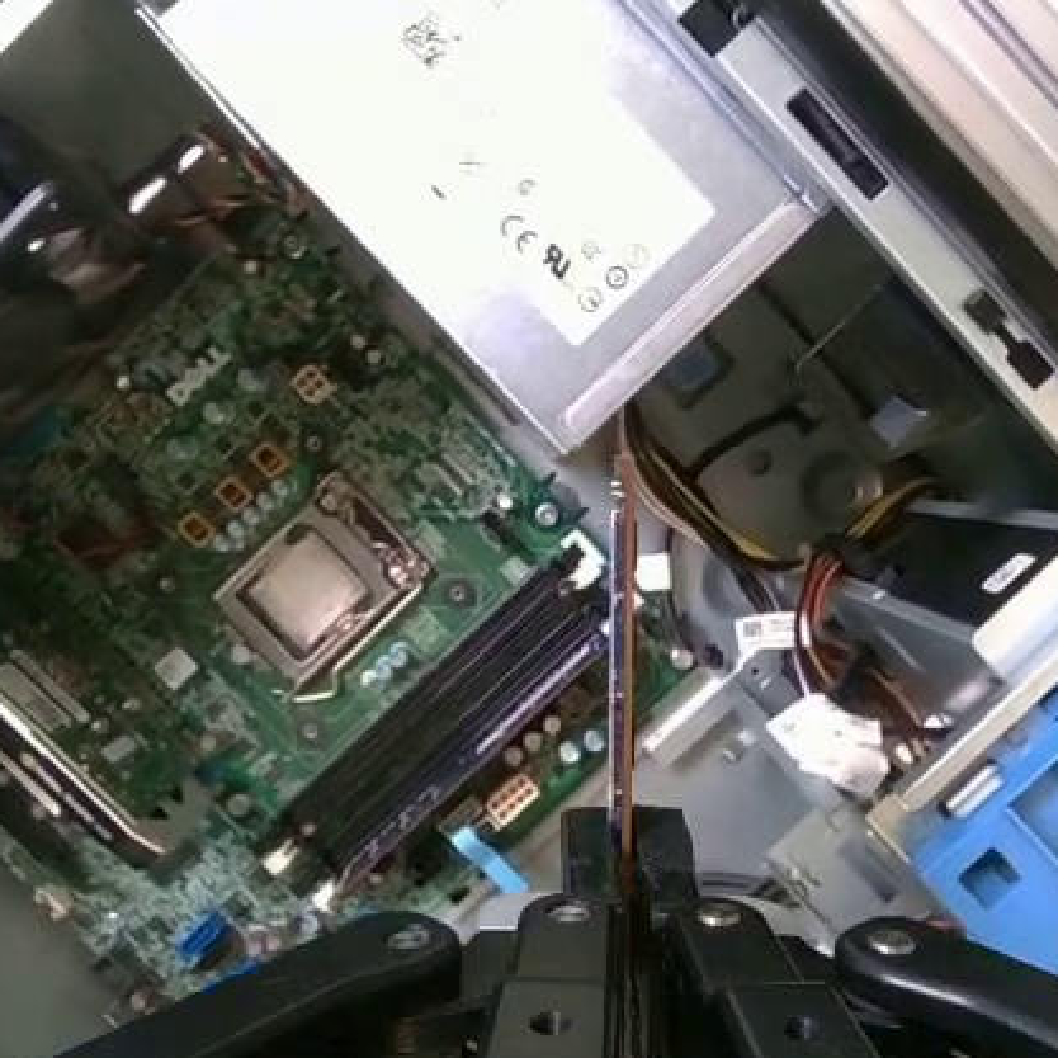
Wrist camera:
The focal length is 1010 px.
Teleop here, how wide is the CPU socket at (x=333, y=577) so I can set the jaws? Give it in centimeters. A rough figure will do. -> I'd estimate 7 centimeters.
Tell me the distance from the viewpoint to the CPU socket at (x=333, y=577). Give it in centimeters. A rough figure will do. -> About 36 centimeters from the camera.
